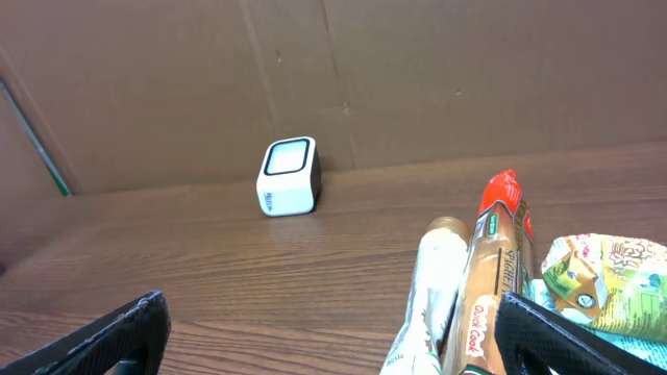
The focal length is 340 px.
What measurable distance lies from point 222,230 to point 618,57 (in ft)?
2.101

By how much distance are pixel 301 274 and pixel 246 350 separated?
109 mm

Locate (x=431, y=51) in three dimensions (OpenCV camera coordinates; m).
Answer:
(0.161, -0.214, 0.534)

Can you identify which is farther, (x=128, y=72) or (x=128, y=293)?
(x=128, y=72)

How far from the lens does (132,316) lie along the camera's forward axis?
0.078 m

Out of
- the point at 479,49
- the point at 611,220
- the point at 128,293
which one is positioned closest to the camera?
the point at 611,220

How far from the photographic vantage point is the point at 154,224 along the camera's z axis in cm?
62.8

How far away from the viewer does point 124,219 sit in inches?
26.86

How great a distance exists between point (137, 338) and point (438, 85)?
56.3 cm

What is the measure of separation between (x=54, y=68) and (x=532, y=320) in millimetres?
1005

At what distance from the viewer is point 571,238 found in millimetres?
246

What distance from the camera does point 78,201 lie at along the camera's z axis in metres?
0.856

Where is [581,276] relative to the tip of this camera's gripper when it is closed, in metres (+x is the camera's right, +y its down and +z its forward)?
(0.168, 0.026, 0.130)

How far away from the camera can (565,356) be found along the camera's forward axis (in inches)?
2.65

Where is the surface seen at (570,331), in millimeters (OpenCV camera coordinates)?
(49, 30, 68)

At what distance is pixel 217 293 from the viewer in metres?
0.408

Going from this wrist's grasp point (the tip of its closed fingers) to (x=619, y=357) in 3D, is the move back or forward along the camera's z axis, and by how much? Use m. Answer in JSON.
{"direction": "back", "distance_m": 0.036}

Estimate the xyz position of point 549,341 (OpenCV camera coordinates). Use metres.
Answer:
(0.047, 0.033, 0.072)

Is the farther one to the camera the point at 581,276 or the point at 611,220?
the point at 611,220

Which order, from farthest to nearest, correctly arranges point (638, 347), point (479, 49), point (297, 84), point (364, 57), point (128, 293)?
point (297, 84) > point (364, 57) > point (479, 49) > point (128, 293) > point (638, 347)

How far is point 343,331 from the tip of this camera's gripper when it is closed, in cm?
24.5

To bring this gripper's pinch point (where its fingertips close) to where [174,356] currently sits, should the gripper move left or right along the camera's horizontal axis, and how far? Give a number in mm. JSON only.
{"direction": "left", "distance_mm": 154}

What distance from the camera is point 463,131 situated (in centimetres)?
57.9

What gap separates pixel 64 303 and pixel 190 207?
25.2cm

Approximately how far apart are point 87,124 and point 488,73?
2.914ft

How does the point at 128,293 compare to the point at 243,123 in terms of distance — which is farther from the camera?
the point at 243,123

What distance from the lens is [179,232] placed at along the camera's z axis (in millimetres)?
576
